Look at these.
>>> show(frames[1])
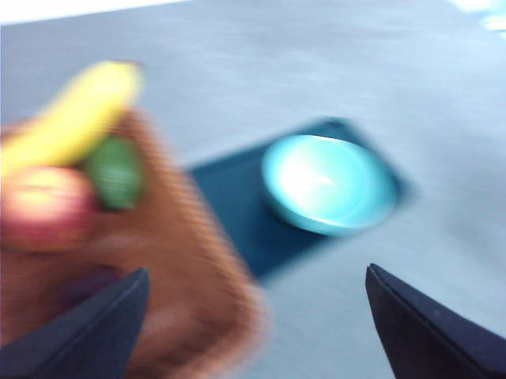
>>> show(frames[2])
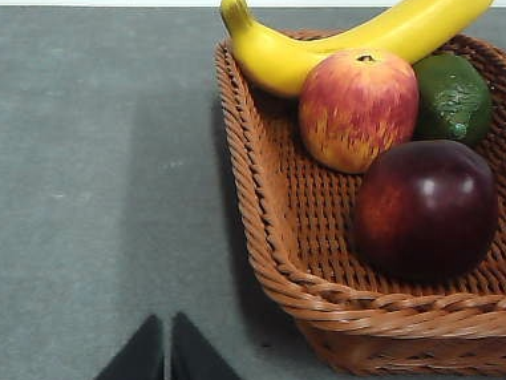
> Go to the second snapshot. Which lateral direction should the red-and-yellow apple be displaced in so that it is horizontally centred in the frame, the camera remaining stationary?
left
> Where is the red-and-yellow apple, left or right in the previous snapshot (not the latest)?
left
